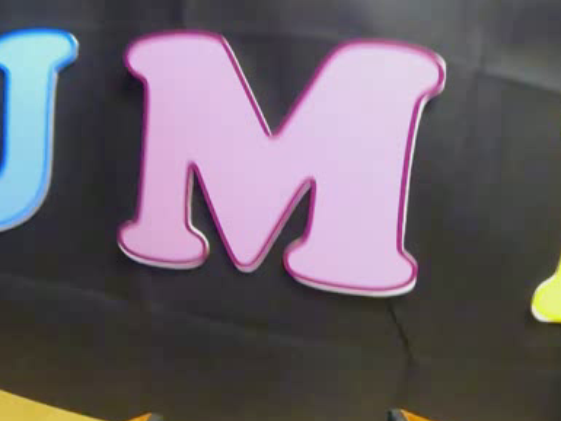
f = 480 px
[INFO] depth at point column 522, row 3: 47.5 cm
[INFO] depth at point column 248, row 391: 60.1 cm
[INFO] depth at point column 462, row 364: 55.2 cm
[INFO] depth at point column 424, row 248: 52.9 cm
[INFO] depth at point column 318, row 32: 50.8 cm
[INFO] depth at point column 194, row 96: 53.4 cm
